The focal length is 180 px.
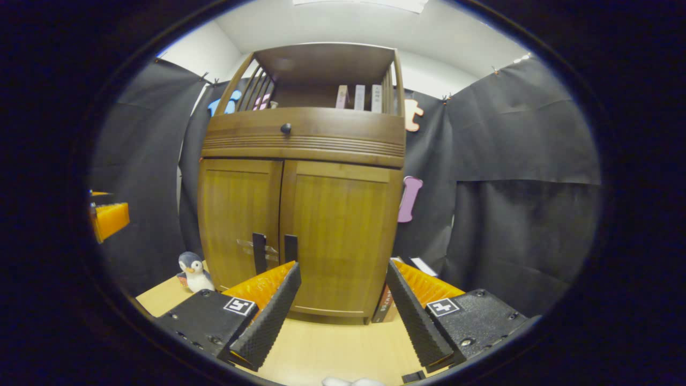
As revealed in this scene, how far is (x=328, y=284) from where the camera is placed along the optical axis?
0.408m

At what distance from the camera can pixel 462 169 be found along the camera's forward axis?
2.817ft

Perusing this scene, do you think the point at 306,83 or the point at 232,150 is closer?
the point at 232,150

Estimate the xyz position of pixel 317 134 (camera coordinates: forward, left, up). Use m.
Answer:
(0.369, 0.064, 0.164)

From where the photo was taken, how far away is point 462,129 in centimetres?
83.0

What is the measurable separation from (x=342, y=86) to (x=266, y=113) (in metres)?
0.421

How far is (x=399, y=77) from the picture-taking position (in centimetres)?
39.3

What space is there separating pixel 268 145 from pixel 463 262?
3.720 feet

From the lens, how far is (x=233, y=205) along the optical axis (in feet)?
1.244

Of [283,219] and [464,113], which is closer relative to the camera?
[283,219]

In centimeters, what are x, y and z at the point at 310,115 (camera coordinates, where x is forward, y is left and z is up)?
(36.7, 8.3, 22.4)

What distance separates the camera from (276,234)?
391 millimetres

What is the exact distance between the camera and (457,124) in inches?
34.37

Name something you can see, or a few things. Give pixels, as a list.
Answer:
- toy penguin (192, 270)

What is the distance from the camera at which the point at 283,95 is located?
0.718 metres

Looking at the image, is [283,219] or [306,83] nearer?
[283,219]

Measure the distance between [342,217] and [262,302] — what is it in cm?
31.2

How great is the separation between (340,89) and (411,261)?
0.810 metres
